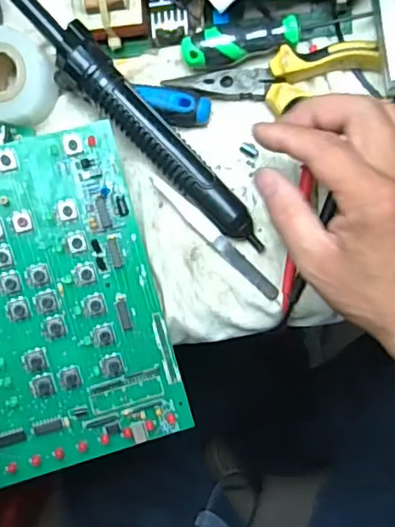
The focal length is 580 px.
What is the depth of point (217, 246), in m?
0.407
